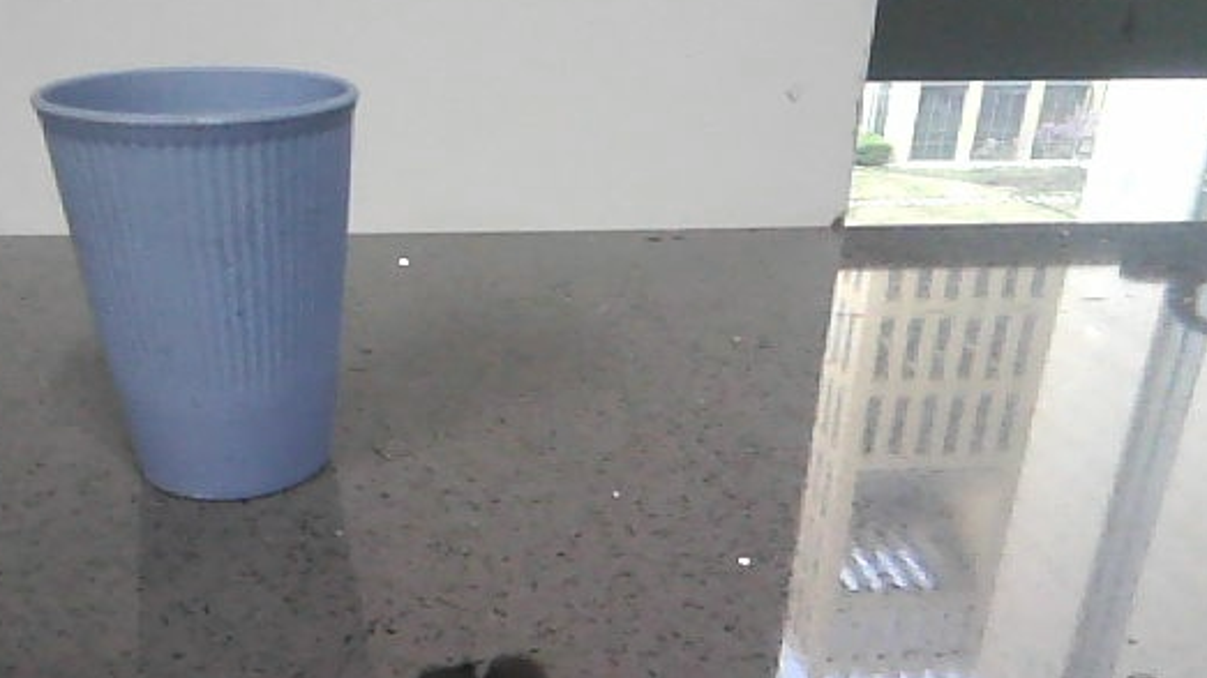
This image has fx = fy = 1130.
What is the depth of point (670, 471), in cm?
33.8
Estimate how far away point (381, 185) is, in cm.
55.3
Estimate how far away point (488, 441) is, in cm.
35.6
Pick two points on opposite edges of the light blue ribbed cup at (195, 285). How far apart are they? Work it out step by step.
Physical size ≈ 12.0 cm
Edge pixels: (195, 68), (195, 496)
Size in pixels = 496 - 68 = 428 px
